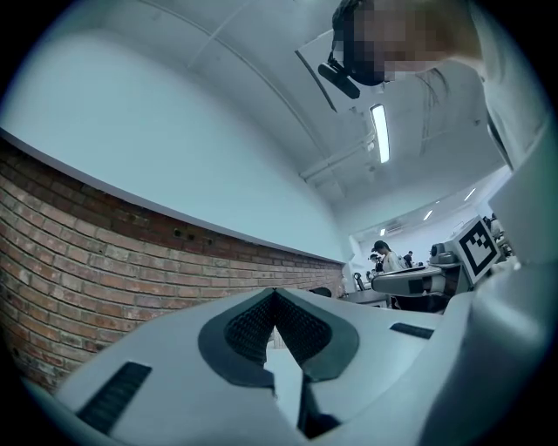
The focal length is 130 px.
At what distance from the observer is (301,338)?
7.2cm

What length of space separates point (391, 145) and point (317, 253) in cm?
294.4

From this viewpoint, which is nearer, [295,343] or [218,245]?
[295,343]

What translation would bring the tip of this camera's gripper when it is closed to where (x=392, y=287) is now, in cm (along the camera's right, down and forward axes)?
(15.3, 3.7, 3.0)

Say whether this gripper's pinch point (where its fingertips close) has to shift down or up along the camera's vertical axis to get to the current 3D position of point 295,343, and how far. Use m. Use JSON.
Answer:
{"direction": "down", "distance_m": 0.034}

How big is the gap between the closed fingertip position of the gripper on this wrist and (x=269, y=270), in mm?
1027

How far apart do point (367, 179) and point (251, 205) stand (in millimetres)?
3513

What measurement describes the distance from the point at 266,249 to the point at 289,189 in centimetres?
88.8

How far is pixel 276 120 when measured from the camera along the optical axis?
169.9 cm

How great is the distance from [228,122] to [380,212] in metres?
3.656

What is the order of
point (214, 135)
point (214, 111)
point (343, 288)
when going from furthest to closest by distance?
point (343, 288), point (214, 111), point (214, 135)

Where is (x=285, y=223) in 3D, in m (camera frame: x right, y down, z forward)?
(0.066, 0.001, 1.272)

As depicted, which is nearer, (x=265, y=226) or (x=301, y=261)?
(x=265, y=226)

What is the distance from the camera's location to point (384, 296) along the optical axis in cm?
138.4

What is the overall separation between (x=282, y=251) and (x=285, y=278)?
268 mm

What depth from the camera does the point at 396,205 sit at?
265.4 cm

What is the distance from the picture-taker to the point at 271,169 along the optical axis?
1444 mm

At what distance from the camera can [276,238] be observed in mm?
1076

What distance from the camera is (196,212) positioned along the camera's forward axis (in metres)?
0.606

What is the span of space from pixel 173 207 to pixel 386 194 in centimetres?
413.6

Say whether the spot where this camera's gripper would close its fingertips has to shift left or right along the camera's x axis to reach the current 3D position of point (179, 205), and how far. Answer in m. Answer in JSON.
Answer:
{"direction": "left", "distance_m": 0.485}

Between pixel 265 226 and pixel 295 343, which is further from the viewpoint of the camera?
pixel 265 226

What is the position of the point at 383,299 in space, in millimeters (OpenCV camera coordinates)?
(1349, 983, 1292)

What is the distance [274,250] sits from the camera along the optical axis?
1208 mm

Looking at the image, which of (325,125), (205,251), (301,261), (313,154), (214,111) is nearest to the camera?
(205,251)

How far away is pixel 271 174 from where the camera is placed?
139.5 cm

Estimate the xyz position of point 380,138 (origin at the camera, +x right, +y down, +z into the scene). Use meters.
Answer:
(1.713, -1.440, 1.651)
